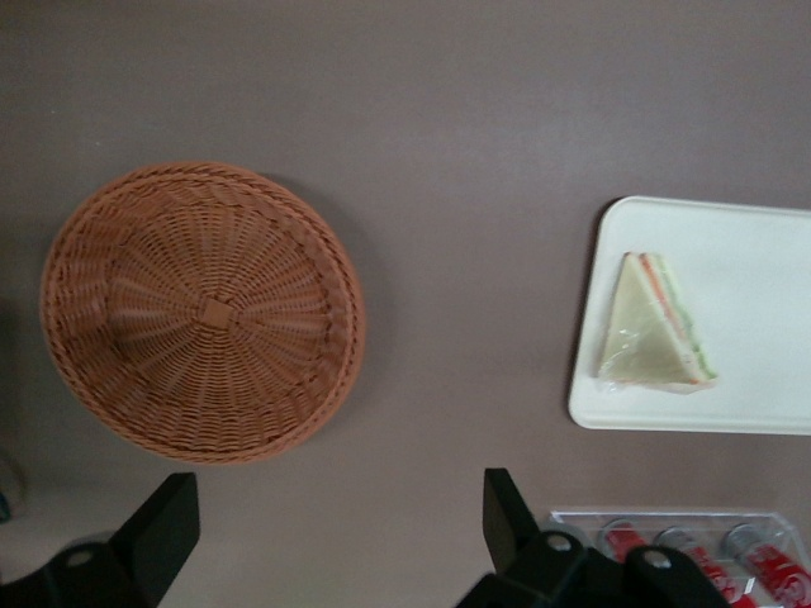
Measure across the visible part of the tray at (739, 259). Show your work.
True size ~ 27.0 cm
Edges: (689, 430), (696, 202)
Size in pixels = sqrt((696 - 689)**2 + (430 - 202)**2) = 228 px
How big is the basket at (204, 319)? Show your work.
True size ~ 29.3 cm
Edges: (84, 204), (325, 421)
Size in pixels = sqrt((325 - 84)**2 + (421 - 204)**2) = 324 px
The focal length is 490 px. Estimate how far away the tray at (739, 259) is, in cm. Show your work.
Distance = focal length * true size / size in pixels = 490 * 27.0 / 228 = 58.0 cm
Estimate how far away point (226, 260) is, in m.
0.485
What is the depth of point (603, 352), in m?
0.551
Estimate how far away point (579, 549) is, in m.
0.103
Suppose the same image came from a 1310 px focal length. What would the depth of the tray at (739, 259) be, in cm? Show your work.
Distance = focal length * true size / size in pixels = 1310 * 27.0 / 228 = 155.1 cm
